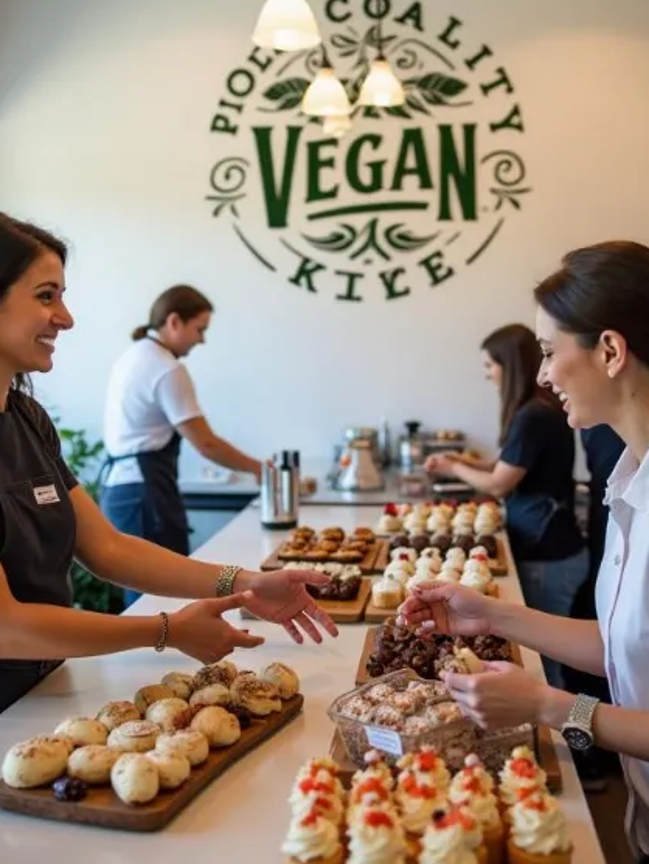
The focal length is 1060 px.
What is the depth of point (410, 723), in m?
1.485
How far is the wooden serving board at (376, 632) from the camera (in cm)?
200.2
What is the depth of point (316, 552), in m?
3.078
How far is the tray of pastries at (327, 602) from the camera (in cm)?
251.2
